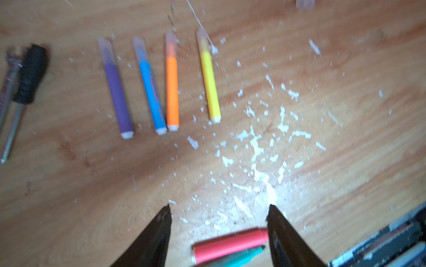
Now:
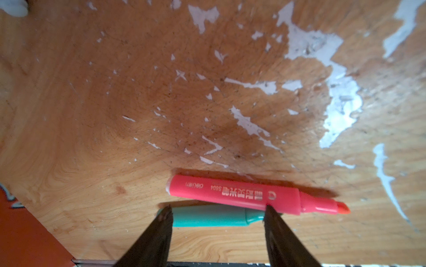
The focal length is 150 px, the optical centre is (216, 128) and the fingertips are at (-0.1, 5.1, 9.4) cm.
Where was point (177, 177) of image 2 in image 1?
[198, 248]
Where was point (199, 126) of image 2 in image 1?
[217, 206]
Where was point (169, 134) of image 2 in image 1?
[198, 211]
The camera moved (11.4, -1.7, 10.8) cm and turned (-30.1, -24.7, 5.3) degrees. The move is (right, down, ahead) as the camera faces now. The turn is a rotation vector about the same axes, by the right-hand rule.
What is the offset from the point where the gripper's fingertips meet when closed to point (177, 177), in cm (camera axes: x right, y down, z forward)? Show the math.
Same point in image 1: (198, 248)
Lens distortion: small
Corrected for the turn = (198, 248) rotated by (30.1, 24.7, -5.3) degrees = (269, 151)
Parallax in x = 269 - 177 = 92 px
Pixels from centre = 269 - 216 = 53 px
Depth = (focal length × move right - pixels from centre × move ahead) / parallax = (150 × 11.4 - 53 × 10.8) / 92 = (1710 - 572.4) / 92 = 1137.6 / 92 = 12.4 cm
Right of the camera ≈ -3.3 cm
Down from the camera ≈ 3.8 cm
From the fingertips = (right, down, depth) - fingertips = (-3.3, 3.8, 12.4) - (-0.1, 5.1, 9.4) = (-3.2, -1.3, 3.0) cm
If I closed now, would that point be between the fingertips? no
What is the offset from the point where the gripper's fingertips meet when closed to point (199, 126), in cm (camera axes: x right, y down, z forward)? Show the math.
Same point in image 1: (217, 206)
Lens distortion: small
Corrected for the turn = (217, 206) rotated by (30.1, 24.7, -5.3) degrees = (287, 120)
Parallax in x = 287 - 199 = 88 px
Pixels from centre = 287 - 216 = 71 px
Depth = (focal length × move right - pixels from centre × move ahead) / parallax = (150 × 11.4 - 71 × 10.8) / 88 = (1710 - 766.8) / 88 = 943.2 / 88 = 10.7 cm
Right of the camera = (x - centre x) × depth / focal length = (199 - 216) × 10.7 / 150 = -1.2 cm
Down from the camera = (y - centre y) × depth / focal length = (126 - 128) × 10.7 / 150 = -0.1 cm
From the fingertips = (right, down, depth) - fingertips = (-1.2, -0.1, 10.7) - (-0.1, 5.1, 9.4) = (-1.1, -5.2, 1.3) cm
If I closed now, would that point be between the fingertips? no
